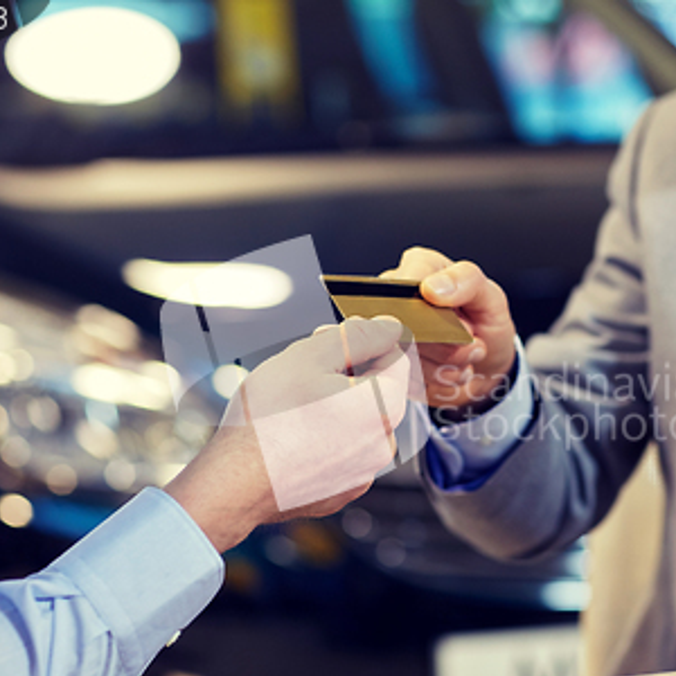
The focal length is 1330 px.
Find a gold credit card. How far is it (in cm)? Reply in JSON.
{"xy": [397, 307], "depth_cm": 71.3}
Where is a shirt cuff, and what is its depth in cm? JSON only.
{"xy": [145, 575], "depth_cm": 66.9}
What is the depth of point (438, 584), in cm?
124.7
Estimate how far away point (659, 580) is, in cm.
105.0
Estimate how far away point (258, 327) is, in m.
0.740
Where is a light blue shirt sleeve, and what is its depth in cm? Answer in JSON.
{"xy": [483, 436], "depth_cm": 90.4}
